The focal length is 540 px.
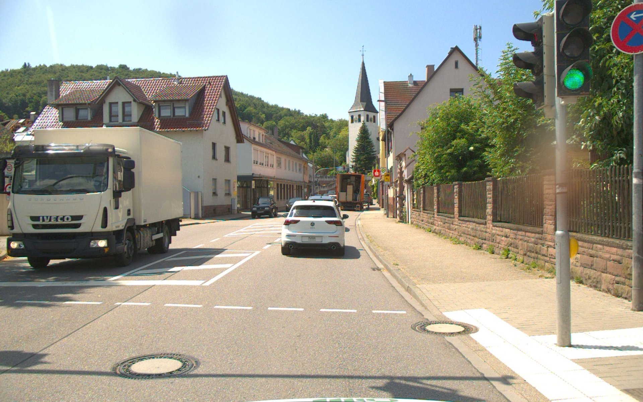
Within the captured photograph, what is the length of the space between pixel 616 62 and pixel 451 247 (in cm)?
867

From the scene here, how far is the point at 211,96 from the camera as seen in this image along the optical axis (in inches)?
1812

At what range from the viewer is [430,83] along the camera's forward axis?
39.0 meters

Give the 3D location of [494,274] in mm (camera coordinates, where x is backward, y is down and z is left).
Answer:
(-10070, 1367, -3121)

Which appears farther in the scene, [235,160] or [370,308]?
[235,160]

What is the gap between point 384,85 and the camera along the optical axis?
207 feet

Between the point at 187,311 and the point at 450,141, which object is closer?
the point at 187,311

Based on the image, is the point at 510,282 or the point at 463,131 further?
the point at 463,131

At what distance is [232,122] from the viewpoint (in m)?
51.2

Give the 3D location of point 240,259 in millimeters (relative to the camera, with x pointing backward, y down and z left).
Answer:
(-13401, 1457, 2126)

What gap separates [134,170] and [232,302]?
17.1 ft

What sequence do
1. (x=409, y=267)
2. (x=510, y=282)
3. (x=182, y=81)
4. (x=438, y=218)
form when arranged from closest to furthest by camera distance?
(x=510, y=282), (x=409, y=267), (x=438, y=218), (x=182, y=81)

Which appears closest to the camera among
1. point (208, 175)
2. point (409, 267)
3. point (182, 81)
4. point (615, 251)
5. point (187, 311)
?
point (187, 311)

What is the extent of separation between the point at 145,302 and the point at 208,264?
4.40 m

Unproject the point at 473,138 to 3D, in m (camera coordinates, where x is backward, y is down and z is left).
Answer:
(-20.86, -2.16, -5.65)

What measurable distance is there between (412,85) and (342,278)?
55751 millimetres

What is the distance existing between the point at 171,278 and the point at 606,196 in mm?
7558

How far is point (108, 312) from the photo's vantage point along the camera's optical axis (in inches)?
286

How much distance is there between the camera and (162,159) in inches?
565

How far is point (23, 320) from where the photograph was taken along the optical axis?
21.8 ft

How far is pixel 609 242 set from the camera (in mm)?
8006

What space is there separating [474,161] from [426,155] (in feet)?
15.0

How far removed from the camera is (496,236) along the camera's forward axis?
13.1 m
